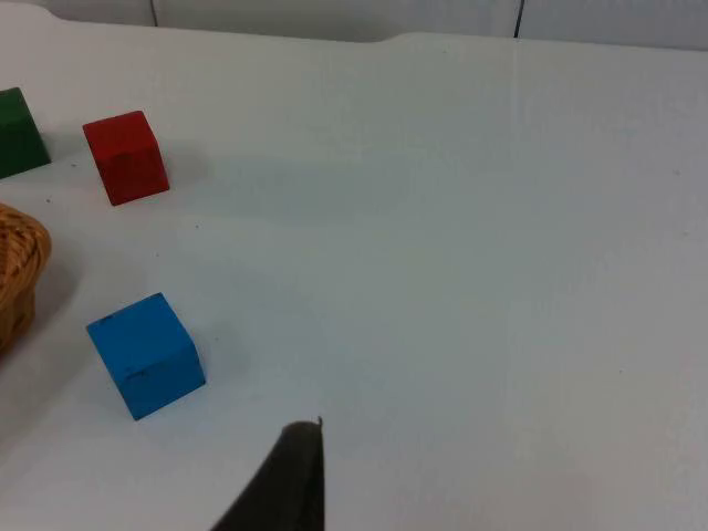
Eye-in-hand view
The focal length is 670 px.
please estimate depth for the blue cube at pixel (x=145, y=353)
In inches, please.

15.8 inches

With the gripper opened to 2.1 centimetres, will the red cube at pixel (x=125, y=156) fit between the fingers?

no

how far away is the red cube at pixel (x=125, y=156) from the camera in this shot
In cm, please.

52.3 centimetres

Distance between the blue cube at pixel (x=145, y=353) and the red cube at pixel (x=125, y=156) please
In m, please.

0.193 metres

